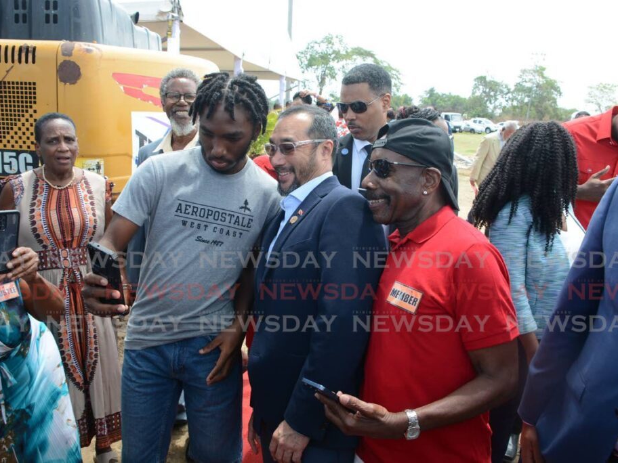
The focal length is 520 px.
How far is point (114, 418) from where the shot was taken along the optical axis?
3279mm

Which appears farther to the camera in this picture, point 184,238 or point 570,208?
point 570,208

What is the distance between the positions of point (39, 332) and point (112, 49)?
327 cm

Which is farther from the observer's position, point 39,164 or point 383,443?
point 39,164

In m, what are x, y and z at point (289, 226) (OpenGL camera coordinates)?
(-0.08, 0.02, -2.08)

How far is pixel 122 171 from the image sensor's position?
4867 mm

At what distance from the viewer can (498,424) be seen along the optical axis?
2.74 m

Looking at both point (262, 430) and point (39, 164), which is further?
point (39, 164)

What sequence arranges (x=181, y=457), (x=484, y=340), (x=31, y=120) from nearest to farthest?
(x=484, y=340)
(x=181, y=457)
(x=31, y=120)

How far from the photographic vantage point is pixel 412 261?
1832mm

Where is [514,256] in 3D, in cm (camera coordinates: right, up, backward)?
(98, -12, -251)

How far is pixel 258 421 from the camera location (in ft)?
7.12

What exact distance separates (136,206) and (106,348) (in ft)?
4.72

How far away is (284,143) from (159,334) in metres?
0.99

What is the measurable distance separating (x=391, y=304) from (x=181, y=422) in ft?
8.13

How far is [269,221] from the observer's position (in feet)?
7.94

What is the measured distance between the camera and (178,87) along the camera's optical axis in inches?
158

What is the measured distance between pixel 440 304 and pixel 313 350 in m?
0.49

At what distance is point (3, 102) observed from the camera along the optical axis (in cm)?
476

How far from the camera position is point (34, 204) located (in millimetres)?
3097

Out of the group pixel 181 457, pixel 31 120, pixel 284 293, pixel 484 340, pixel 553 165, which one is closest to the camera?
pixel 484 340

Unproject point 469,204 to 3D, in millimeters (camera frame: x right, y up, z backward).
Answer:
(4634, 791, -15214)

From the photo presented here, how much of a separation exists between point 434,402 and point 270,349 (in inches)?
25.0
